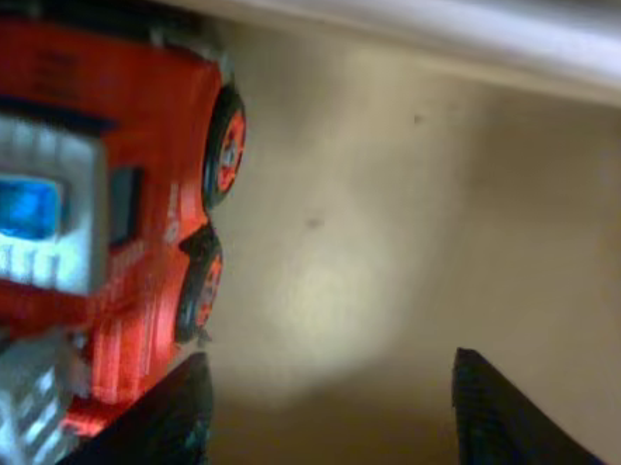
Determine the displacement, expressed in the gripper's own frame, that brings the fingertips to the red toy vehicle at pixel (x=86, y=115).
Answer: Left by 4.6 centimetres; up by 5.1 centimetres; forward by 1.7 centimetres
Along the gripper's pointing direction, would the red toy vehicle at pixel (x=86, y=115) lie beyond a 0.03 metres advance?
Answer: Nope
